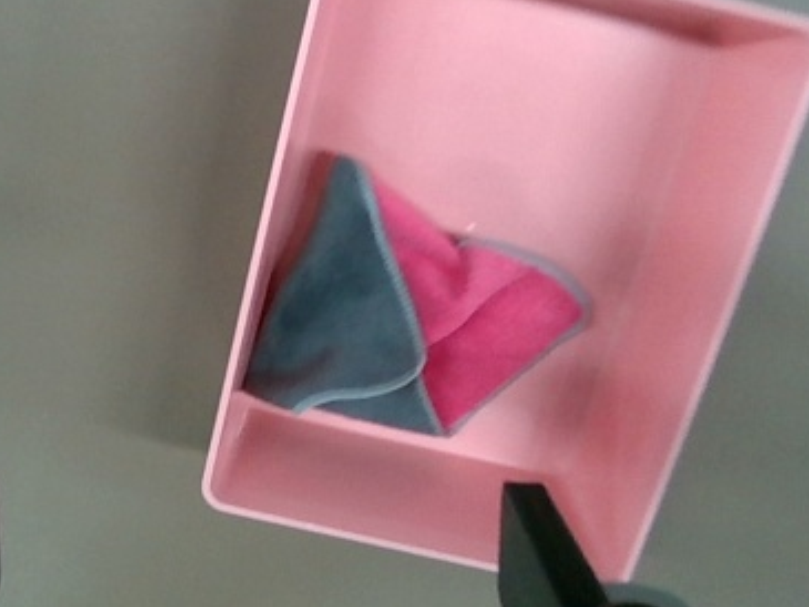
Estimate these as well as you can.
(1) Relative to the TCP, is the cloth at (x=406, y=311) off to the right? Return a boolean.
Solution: True
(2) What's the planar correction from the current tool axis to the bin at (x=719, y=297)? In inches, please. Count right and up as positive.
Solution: (+8.7, -1.1)
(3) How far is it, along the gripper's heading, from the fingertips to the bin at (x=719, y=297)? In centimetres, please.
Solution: 26.8
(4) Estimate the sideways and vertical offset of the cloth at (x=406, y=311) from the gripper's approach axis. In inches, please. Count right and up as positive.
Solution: (+2.8, -2.2)
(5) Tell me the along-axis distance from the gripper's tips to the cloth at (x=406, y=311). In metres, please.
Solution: 0.351
